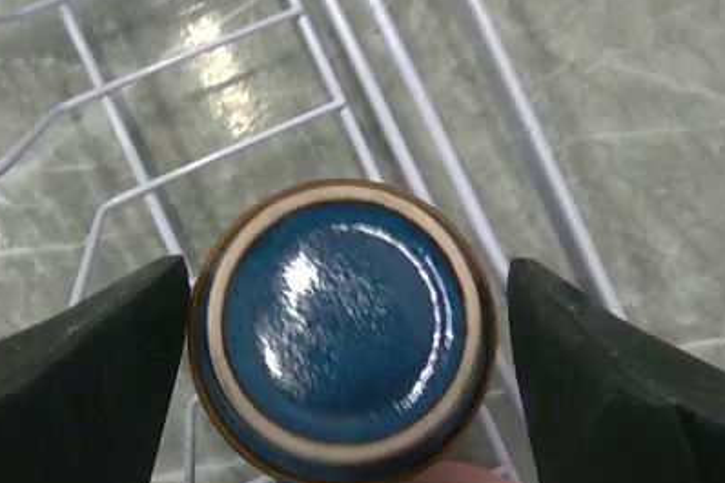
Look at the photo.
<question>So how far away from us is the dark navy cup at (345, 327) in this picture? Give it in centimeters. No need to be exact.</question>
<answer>13 centimeters</answer>
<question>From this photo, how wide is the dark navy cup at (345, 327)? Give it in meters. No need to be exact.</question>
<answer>0.06 meters</answer>
